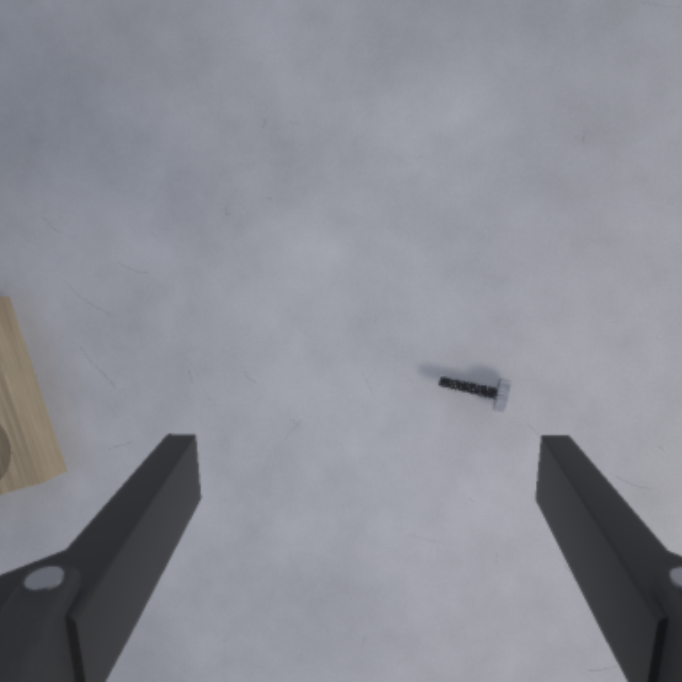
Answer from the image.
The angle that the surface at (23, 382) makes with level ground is 90 deg.
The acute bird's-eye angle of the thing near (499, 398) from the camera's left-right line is 11 deg.
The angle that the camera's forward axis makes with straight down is 12 deg.
